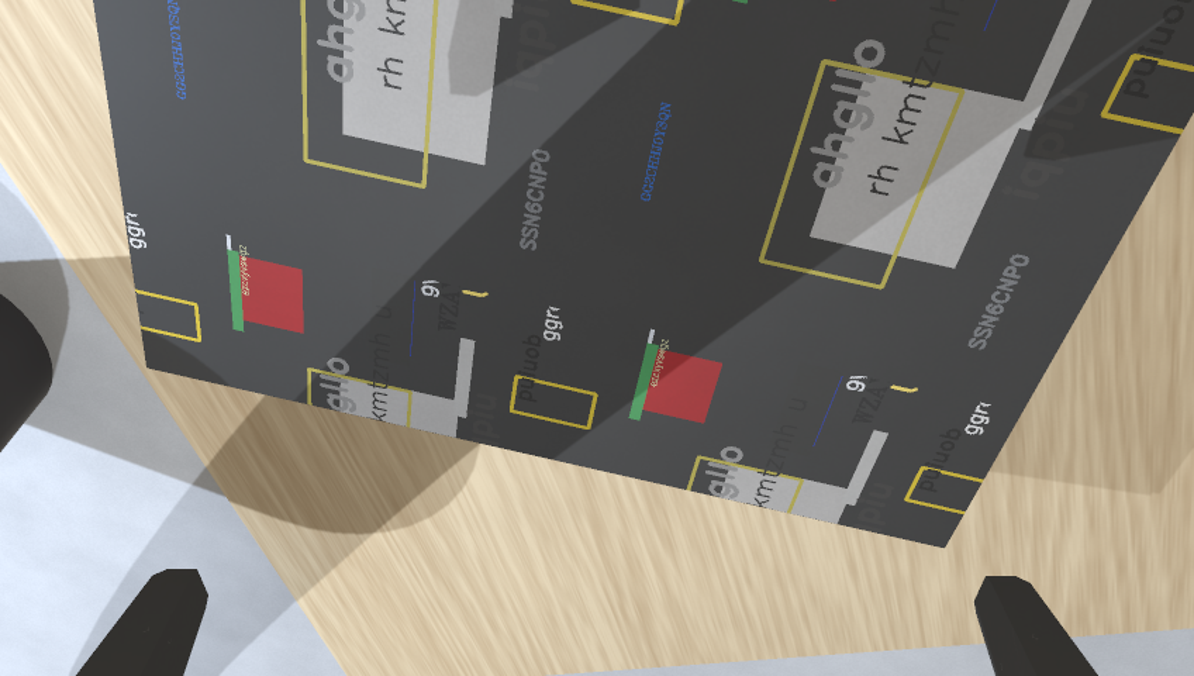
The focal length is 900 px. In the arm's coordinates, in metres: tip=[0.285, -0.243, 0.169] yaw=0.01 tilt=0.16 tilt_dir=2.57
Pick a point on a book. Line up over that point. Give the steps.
Book: pixel (646, 221)
Going straight down, the gripper lands at: (652, 260)
Error right in the picture: about -0.001 m
Error up in the picture: about 0.009 m
Picture right, in the arm's axes = (cos(yaw), sin(yaw)) = (cos(0.01), sin(0.01)) = (1.000, 0.010)
Picture up, in the arm's axes = (-sin(yaw), cos(yaw)) = (-0.010, 1.000)
Move = error right * picture right + error up * picture up = -0.001 * (1.000, 0.010) + 0.009 * (-0.010, 1.000) = (-0.001, 0.009) m
Goal = tip + move = (0.285, -0.243) + (-0.001, 0.009) = (0.284, -0.234) m
Length of the move = sqrt((-0.001)^2 + 0.009^2) = 0.009 m
Already lined up (within 0.02 m)? 0.009 < 0.02, so yes
